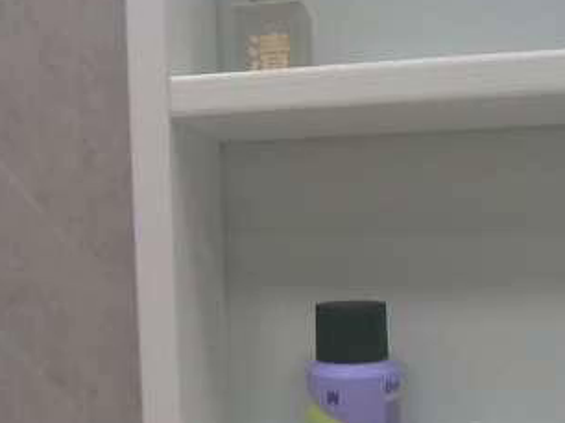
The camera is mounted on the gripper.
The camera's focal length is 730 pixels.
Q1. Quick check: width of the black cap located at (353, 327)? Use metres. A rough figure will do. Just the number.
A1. 0.03

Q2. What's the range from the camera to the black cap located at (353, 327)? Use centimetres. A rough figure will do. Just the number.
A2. 33

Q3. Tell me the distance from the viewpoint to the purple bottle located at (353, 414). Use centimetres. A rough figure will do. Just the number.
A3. 33

